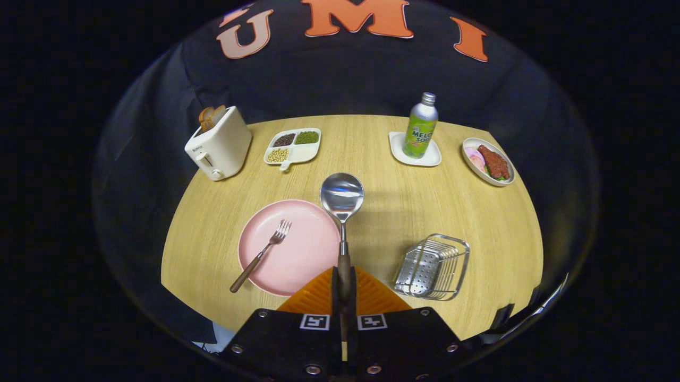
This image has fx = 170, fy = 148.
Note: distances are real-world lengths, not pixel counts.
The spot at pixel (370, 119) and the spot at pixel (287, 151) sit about 0.320 metres from each other.
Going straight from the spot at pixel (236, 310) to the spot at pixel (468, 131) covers 0.927 metres.
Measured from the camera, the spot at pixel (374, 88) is 0.512 metres away.
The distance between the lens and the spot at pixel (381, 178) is 0.390 metres.
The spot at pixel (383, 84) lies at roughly 0.485 metres from the camera.
